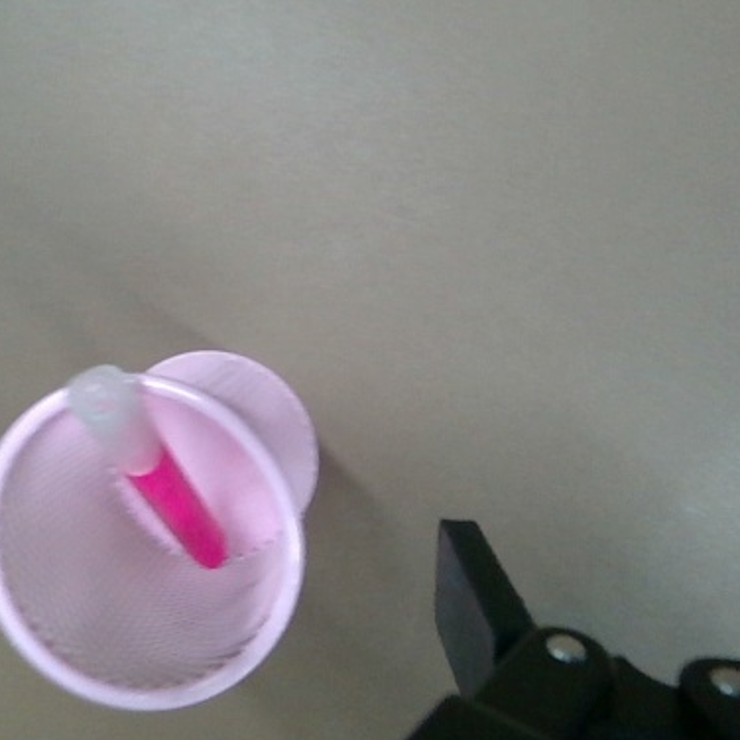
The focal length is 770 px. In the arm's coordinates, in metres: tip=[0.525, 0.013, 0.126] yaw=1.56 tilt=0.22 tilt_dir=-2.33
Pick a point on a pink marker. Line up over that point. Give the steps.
Pink marker: pixel (172, 498)
Spot straight below the gripper: (284, 469)
Error right in the picture ~ -0.028 m
Error up in the picture ~ 0.000 m
Picture right, in the arm's axes = (cos(yaw), sin(yaw)) = (cos(1.56), sin(1.56)) = (0.011, 1.000)
Picture up, in the arm's axes = (-sin(yaw), cos(yaw)) = (-1.000, 0.011)
Move = error right * picture right + error up * picture up = -0.028 * (0.011, 1.000) + 0.000 * (-1.000, 0.011) = (0.000, -0.028) m
Target = tip + move = (0.525, 0.013) + (0.000, -0.028) = (0.525, -0.015) m
Distance to move = sqrt(0.000**2 + (-0.028)**2) = 0.028 m
Lined up before moving (within 0.02 m)? 0.028 >= 0.02, so no
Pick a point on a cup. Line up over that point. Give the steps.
Cup: pixel (50, 587)
Spot straight below the gripper: (284, 469)
Error right in the picture ~ -0.064 m
Error up in the picture ~ -0.026 m
Picture right, in the arm's axes = (cos(yaw), sin(yaw)) = (cos(1.56), sin(1.56)) = (0.011, 1.000)
Picture up, in the arm's axes = (-sin(yaw), cos(yaw)) = (-1.000, 0.011)
Move = error right * picture right + error up * picture up = -0.064 * (0.011, 1.000) + (-0.026) * (-1.000, 0.011) = (0.025, -0.064) m
Target = tip + move = (0.525, 0.013) + (0.025, -0.064) = (0.550, -0.051) m
Distance to move = sqrt(0.025**2 + (-0.064)**2) = 0.069 m
Lined up before moving (within 0.02 m)? 0.069 >= 0.02, so no
